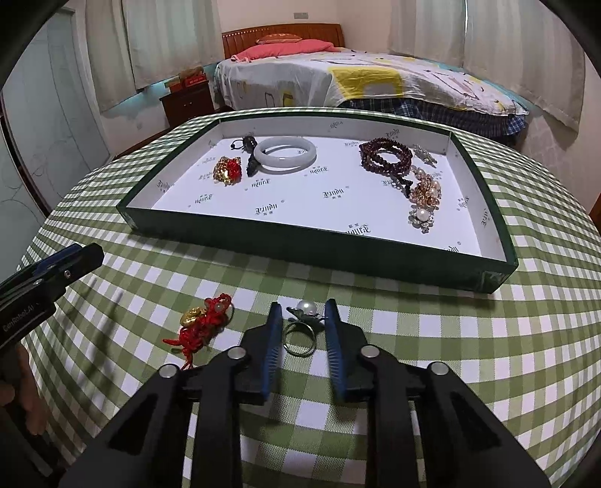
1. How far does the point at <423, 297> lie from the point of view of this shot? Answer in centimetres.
The point at <423, 297> sits about 12.9 cm away.
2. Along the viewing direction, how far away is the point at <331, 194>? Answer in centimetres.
I'd estimate 19.5 cm.
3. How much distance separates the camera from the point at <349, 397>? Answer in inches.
Depth: 2.4 in.
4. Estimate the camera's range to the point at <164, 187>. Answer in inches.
Its depth is about 9.0 in.
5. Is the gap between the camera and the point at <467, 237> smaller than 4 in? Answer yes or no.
No.
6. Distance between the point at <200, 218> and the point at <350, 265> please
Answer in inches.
4.0 in
